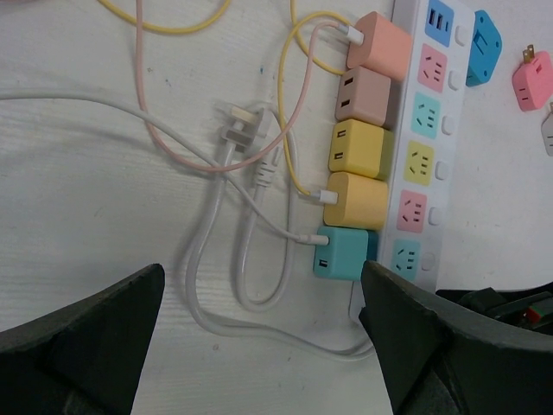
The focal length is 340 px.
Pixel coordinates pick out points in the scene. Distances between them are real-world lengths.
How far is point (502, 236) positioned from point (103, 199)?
17.33 inches

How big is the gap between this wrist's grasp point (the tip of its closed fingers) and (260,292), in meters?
0.11

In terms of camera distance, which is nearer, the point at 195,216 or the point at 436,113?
the point at 195,216

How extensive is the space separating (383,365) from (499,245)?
1.241ft

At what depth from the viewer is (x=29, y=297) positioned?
0.597ft

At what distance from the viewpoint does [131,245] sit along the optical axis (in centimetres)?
20.6

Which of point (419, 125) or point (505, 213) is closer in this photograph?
point (419, 125)

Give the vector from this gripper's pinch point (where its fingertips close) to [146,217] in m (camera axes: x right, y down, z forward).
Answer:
(-0.076, -0.020, 0.061)

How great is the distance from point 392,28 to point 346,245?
0.569 feet

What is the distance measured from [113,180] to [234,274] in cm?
10.1

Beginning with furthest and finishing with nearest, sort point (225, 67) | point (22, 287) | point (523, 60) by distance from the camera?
point (523, 60) → point (225, 67) → point (22, 287)

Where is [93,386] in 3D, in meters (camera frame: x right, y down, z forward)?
(-0.051, 0.048, 0.091)

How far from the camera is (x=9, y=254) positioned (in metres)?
0.18

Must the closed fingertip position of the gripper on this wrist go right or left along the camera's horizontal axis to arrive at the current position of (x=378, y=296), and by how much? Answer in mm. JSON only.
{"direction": "right", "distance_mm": 43}

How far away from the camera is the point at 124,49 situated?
19.7 cm

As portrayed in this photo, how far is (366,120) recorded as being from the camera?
263 mm

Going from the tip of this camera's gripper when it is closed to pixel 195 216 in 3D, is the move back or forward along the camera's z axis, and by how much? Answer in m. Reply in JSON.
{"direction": "forward", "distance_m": 0.077}

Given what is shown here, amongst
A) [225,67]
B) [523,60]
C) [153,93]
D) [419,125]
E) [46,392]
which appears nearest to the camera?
[46,392]

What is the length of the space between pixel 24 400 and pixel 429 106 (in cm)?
31.2

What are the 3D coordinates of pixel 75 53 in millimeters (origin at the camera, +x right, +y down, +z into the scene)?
(-115, -87, 185)

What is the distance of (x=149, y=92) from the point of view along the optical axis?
0.21 m

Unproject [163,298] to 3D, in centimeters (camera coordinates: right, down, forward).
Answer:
(-7.7, 5.7, 21.8)

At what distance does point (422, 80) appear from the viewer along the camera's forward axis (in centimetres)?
28.1

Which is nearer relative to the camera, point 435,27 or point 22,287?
point 22,287

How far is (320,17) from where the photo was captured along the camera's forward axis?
26.5cm

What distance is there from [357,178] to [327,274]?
76mm

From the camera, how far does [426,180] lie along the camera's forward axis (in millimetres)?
292
